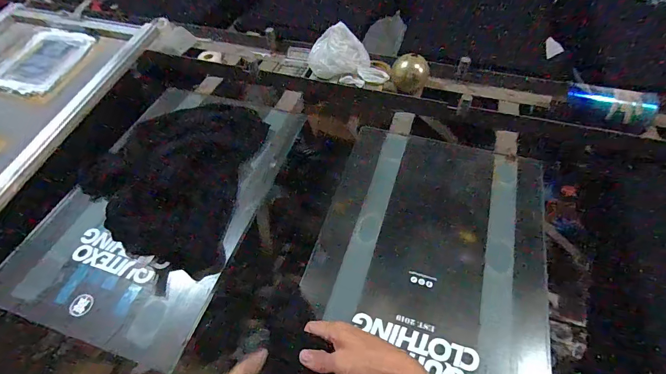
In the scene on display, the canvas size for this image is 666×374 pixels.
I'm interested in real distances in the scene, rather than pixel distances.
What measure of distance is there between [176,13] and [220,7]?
134mm

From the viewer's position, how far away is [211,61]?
104.3 centimetres

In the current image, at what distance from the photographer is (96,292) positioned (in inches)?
24.02

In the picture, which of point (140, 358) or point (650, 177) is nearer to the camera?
point (140, 358)

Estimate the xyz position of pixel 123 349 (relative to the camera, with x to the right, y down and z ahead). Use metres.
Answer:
(-0.337, 0.262, 0.552)

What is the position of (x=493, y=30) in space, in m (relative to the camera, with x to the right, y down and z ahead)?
(0.422, -0.414, 0.905)

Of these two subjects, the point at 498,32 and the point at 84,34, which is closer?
the point at 498,32

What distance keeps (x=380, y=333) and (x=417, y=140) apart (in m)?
0.47

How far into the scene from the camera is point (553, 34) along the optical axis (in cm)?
83.2

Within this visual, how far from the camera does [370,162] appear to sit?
0.78 m

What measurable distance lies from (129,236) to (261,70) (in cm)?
60.0

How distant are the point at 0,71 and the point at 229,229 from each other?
91.6 centimetres

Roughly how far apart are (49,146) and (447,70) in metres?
0.99

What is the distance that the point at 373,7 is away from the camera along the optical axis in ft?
3.52

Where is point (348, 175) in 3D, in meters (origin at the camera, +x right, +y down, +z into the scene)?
(0.035, -0.026, 0.757)

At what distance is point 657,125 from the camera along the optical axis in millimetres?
735

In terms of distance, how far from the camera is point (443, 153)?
817 millimetres

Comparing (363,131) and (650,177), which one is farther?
(363,131)

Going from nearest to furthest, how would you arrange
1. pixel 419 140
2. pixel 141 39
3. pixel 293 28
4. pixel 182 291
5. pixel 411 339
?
pixel 411 339
pixel 182 291
pixel 419 140
pixel 141 39
pixel 293 28

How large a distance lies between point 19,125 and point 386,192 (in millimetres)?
894

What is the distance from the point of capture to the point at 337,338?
16.58 inches

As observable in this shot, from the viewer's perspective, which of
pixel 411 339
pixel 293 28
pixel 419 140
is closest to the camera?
pixel 411 339

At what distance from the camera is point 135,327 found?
575mm
